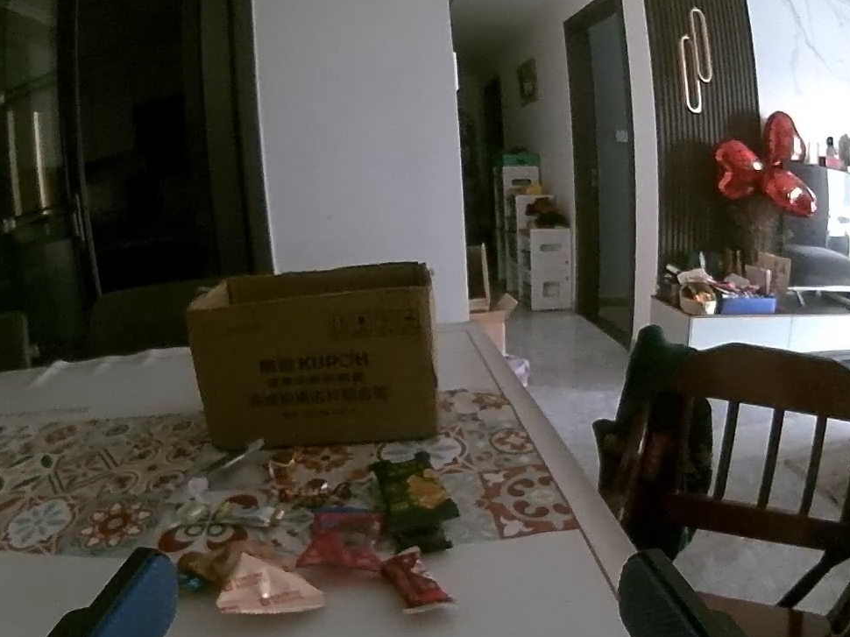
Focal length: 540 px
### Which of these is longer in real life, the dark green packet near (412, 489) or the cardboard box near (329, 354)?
the cardboard box

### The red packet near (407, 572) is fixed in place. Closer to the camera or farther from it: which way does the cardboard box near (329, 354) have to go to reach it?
closer

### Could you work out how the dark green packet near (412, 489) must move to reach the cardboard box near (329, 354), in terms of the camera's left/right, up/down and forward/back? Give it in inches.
2.9 inches left; 4.3 inches up; 3.2 inches forward

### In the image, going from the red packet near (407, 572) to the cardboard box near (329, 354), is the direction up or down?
up

